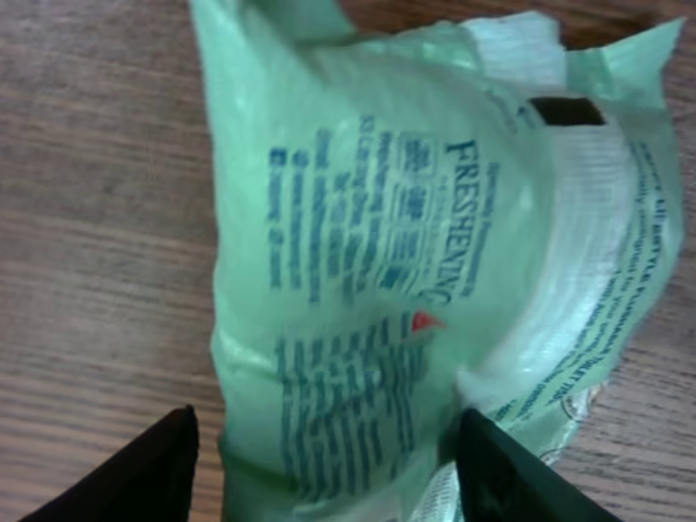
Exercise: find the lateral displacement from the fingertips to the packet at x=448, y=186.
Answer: Right 0.019m
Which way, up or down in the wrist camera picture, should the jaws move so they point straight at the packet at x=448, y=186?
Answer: Up
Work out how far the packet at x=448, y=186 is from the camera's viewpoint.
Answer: 0.070m
